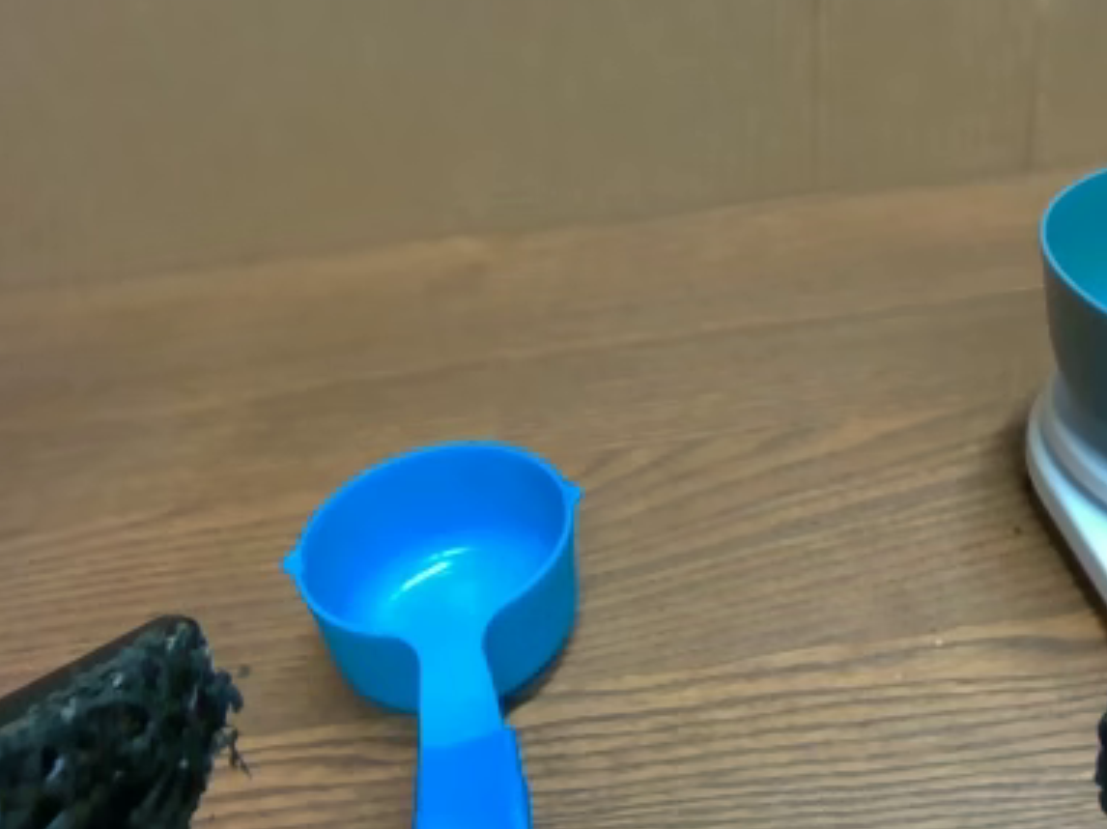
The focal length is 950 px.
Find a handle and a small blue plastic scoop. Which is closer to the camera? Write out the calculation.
Handle: at (468, 795), depth ≈ 21.3 cm
Small blue plastic scoop: at (430, 563), depth ≈ 33.1 cm
Depths: 21.3 < 33.1
Closer: handle
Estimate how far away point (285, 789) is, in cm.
27.1
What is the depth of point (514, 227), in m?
0.608
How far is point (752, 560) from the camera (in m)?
0.337
